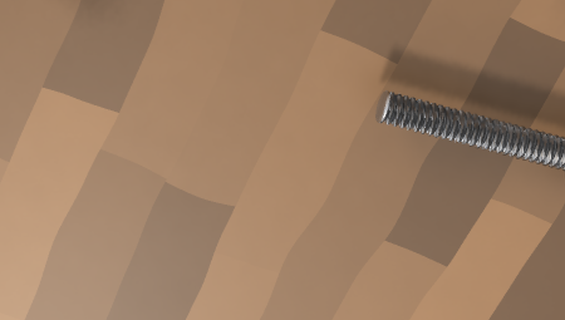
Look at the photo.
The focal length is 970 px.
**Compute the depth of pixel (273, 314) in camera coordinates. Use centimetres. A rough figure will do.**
19 centimetres.

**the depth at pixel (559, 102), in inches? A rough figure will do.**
7 inches.

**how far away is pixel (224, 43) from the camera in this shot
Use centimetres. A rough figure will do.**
17 centimetres.

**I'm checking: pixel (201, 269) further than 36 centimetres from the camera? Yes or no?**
No.

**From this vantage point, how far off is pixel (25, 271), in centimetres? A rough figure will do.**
19 centimetres.

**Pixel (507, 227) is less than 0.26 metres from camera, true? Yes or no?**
Yes.

